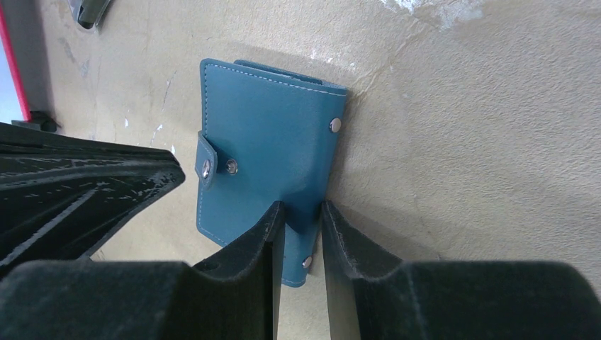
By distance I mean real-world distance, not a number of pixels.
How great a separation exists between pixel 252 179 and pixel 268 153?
0.019m

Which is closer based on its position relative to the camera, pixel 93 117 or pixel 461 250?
pixel 461 250

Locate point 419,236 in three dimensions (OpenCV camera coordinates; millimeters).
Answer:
(47, 25, 128)

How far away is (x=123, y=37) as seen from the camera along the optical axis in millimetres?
237

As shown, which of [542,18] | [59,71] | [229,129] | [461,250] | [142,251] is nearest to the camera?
[542,18]

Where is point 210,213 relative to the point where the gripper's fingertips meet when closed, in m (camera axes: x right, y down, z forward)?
(-0.055, 0.007, 0.032)

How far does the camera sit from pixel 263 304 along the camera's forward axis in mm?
76

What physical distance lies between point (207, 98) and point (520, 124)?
0.137 meters

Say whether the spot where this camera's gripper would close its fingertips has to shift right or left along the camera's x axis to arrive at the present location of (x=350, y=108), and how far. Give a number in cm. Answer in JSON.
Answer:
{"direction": "right", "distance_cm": 2.1}

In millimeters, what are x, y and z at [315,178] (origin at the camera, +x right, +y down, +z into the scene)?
(4, 2, 139)

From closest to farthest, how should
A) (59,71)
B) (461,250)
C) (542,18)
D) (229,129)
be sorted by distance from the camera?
(542,18)
(461,250)
(229,129)
(59,71)

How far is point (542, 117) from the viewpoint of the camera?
96mm

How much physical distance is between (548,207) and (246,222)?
0.434ft

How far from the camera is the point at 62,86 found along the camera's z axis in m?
0.335

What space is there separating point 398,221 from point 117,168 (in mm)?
118

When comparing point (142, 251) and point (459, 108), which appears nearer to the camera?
point (459, 108)

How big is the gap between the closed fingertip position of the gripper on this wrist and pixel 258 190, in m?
0.025

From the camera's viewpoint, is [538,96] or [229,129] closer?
[538,96]

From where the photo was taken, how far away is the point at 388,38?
0.119 m

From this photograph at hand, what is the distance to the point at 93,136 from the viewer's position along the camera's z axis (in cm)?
31.1

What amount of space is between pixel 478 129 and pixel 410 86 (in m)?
0.029

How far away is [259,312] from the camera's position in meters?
0.071

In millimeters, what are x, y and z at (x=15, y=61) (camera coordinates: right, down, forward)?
(-319, -124, 334)

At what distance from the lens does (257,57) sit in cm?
16.1

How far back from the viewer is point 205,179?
165 mm

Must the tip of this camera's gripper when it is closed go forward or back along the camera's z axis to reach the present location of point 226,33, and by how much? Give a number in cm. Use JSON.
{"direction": "forward", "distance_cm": 2.0}

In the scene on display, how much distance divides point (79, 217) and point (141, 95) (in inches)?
5.67
